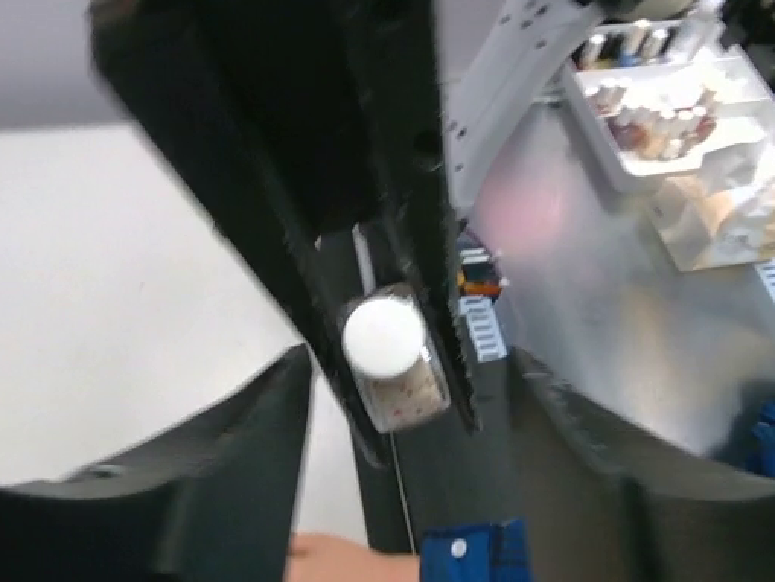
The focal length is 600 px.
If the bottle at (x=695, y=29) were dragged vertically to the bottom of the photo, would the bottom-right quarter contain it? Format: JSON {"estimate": "yes"}
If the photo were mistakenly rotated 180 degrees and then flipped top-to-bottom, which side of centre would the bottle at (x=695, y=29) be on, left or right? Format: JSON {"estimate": "left"}
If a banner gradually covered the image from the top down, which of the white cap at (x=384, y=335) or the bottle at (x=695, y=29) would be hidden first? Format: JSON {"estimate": "the bottle"}
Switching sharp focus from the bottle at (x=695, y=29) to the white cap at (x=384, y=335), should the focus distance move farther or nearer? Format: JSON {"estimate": "nearer"}
